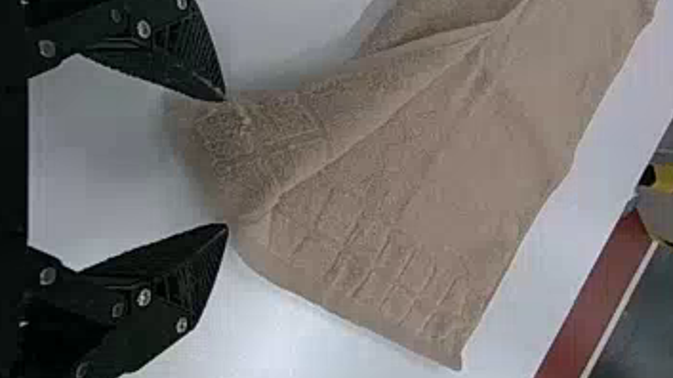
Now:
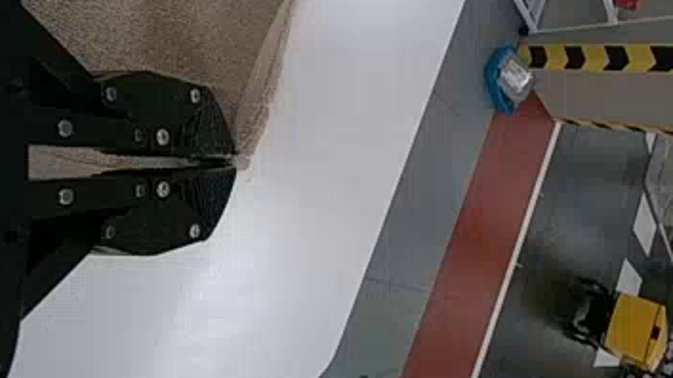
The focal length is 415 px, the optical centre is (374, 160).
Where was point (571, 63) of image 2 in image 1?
out of view
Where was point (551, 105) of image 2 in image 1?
[651, 225]
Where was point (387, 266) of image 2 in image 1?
hidden
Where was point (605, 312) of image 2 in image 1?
out of view
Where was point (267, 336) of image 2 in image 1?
out of view
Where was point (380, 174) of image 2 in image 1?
[542, 333]
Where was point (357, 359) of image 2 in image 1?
out of view
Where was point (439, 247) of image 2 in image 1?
hidden
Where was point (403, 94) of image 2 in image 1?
[573, 268]
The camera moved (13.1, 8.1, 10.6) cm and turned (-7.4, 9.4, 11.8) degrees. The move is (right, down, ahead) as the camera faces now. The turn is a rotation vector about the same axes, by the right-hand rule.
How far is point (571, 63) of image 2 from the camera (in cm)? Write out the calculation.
In image 1: out of view, so can't triangulate
Depth ≈ 205.2 cm
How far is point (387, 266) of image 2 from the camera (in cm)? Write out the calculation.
In image 1: hidden, so can't triangulate
Depth ≈ 175.3 cm
